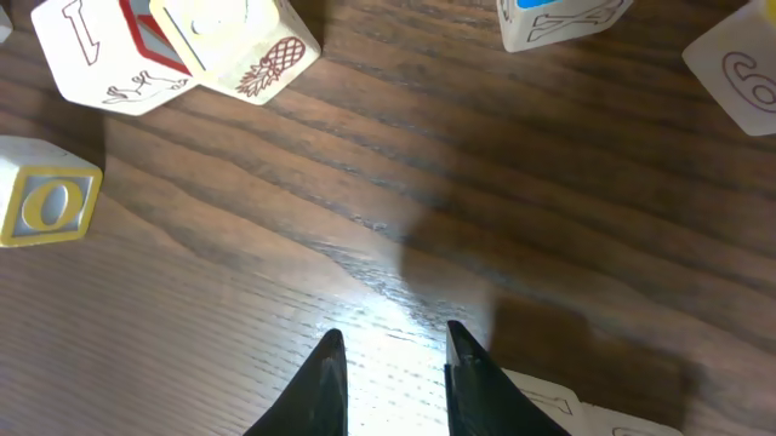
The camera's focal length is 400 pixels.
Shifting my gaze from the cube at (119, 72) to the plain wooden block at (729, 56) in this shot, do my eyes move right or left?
right
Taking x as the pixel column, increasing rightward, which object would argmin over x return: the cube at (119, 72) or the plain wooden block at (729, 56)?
the cube
